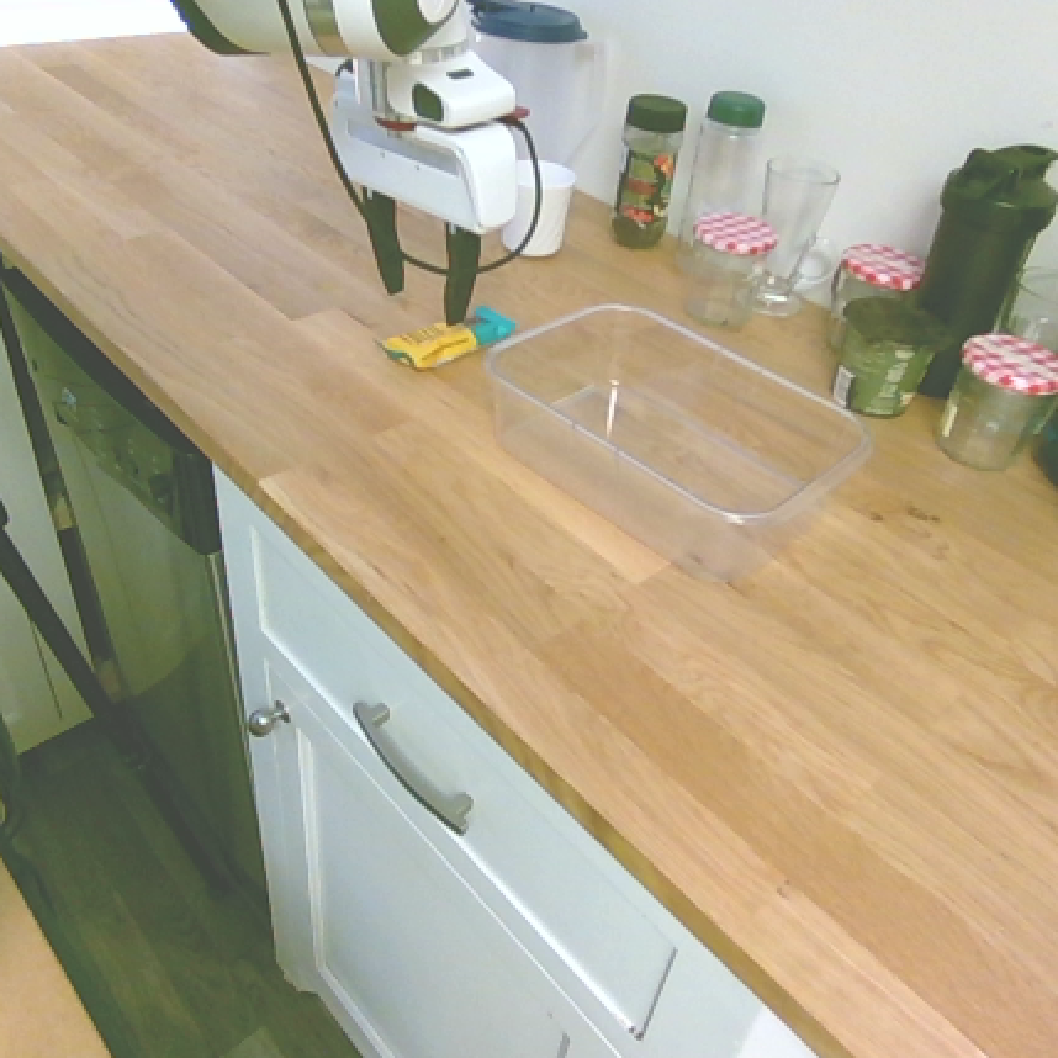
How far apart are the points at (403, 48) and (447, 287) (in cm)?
21.4
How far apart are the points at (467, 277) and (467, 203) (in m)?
0.08
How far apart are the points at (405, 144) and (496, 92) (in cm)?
9.5
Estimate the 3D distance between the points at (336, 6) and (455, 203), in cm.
17.6
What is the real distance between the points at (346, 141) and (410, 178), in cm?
8.6
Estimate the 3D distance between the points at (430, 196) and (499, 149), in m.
0.07
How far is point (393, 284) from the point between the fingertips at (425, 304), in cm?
4.1
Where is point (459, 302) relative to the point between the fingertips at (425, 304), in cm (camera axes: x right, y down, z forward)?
3.4, 0.6, -4.3
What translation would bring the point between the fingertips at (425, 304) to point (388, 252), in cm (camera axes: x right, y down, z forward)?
-3.2, -4.5, -0.3
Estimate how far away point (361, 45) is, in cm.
61.3
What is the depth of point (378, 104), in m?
0.72
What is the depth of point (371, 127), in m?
0.78
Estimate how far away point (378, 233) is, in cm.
84.1
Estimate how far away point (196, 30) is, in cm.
63.1
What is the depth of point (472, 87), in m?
0.69
